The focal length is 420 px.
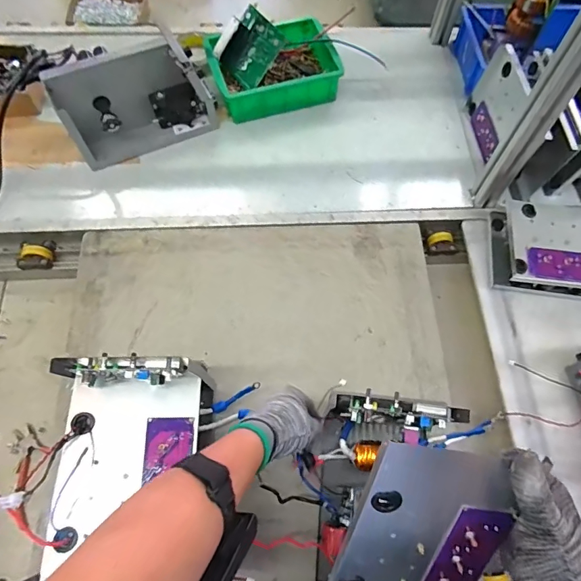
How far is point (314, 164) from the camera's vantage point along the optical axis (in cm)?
82.4

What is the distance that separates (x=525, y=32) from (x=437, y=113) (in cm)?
20.3

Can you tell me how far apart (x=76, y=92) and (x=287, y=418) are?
2.176ft

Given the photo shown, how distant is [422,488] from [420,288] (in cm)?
40.8

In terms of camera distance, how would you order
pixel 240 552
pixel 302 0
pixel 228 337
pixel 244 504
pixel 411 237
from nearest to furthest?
1. pixel 240 552
2. pixel 244 504
3. pixel 228 337
4. pixel 411 237
5. pixel 302 0

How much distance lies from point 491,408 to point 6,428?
803mm

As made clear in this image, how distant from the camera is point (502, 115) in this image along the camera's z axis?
0.767m

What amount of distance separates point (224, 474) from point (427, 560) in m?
0.216

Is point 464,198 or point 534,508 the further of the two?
point 464,198

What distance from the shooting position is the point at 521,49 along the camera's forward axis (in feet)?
2.706

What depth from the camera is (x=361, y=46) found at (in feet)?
3.118

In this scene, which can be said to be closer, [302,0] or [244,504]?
[244,504]

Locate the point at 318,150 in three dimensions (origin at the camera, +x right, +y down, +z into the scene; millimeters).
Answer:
(57, -274, 843)

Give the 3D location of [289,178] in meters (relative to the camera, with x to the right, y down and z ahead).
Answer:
(-0.001, -0.211, 0.812)

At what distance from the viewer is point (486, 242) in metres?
0.750

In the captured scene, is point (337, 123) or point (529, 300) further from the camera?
point (337, 123)

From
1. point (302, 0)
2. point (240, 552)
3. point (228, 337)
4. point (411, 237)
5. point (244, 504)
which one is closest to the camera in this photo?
point (240, 552)

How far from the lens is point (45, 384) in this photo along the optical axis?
71.6 centimetres

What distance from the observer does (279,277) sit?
72.6 cm

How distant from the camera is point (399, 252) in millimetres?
745

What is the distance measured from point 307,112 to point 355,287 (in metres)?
0.400

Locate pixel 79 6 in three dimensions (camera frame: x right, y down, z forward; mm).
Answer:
(-502, -677, 1073)

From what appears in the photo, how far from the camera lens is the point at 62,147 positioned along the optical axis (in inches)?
33.78
